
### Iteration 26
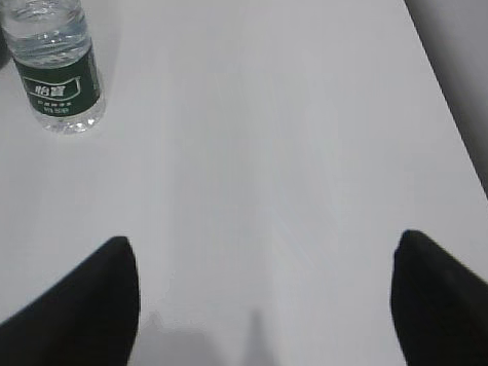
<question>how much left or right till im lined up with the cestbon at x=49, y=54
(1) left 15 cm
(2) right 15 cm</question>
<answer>1</answer>
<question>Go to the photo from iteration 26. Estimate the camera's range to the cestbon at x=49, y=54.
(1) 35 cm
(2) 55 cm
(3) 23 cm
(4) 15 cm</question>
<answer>1</answer>

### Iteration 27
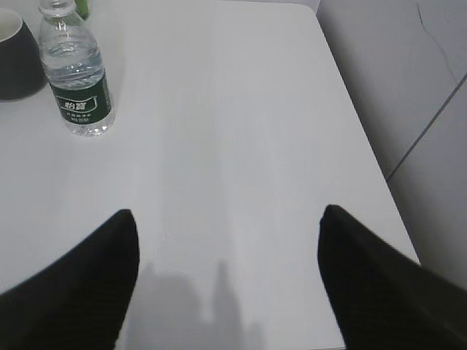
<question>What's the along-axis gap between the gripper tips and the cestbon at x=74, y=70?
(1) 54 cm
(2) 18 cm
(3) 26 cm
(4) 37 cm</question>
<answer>3</answer>
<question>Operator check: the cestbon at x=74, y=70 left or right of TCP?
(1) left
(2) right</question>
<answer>1</answer>

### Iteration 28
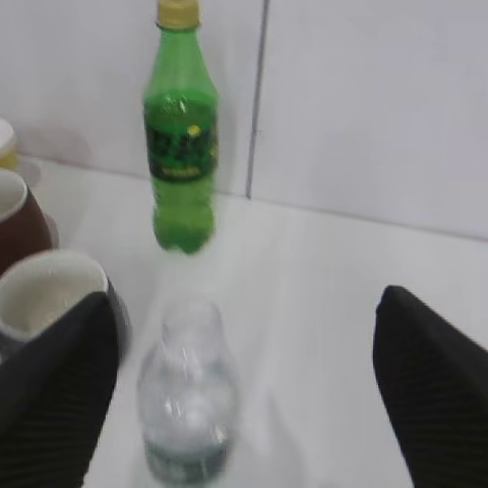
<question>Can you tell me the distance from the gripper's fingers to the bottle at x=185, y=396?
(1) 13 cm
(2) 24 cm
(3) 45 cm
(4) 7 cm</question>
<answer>1</answer>
